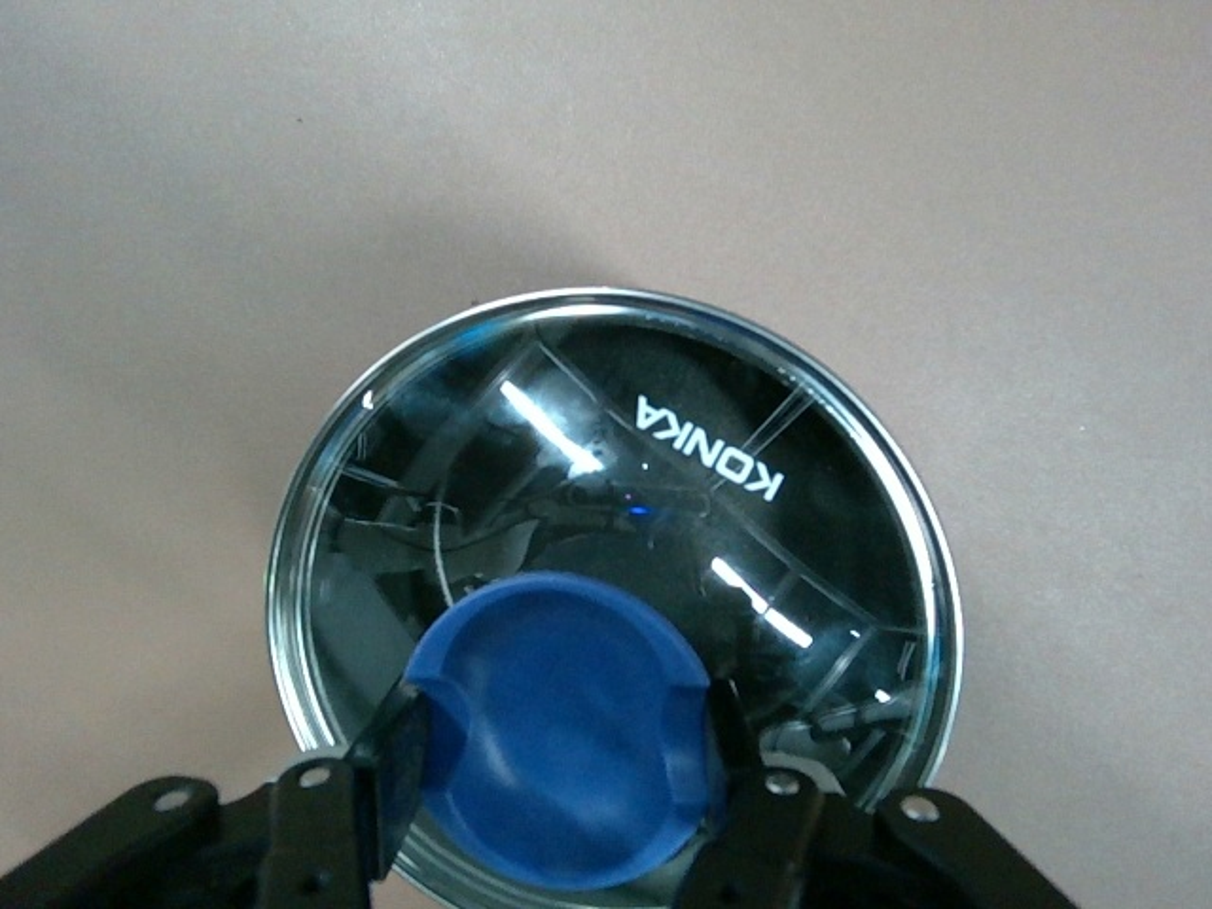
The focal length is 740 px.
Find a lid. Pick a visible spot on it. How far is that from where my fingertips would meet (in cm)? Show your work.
Where the fingertips would meet: at (565, 740), depth: about 16.4 cm
Lid: at (633, 440), depth: about 18.7 cm
Forward = object depth - fingertip depth = 18.7 - 16.4 = 2.3 cm
Right of the fingertips: about 1.6 cm
Down from the fingertips: about -6.8 cm
Straight-line distance = sqrt(forward^2 + right^2 + down^2) = sqrt(2.3^2 + 1.6^2 + (-6.8)^2) = 7.4 cm
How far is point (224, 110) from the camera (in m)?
0.26
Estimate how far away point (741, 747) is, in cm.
12.9
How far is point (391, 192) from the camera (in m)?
0.26
